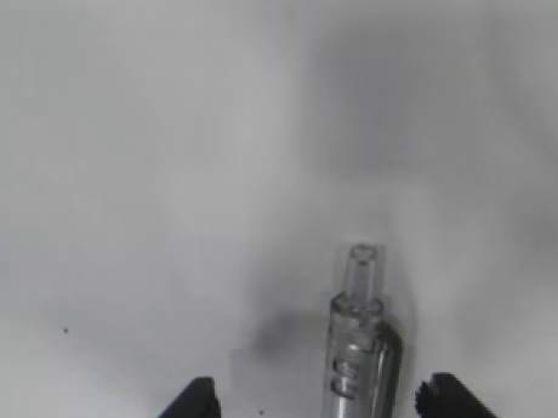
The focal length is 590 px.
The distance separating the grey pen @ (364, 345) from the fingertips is 1.4cm.
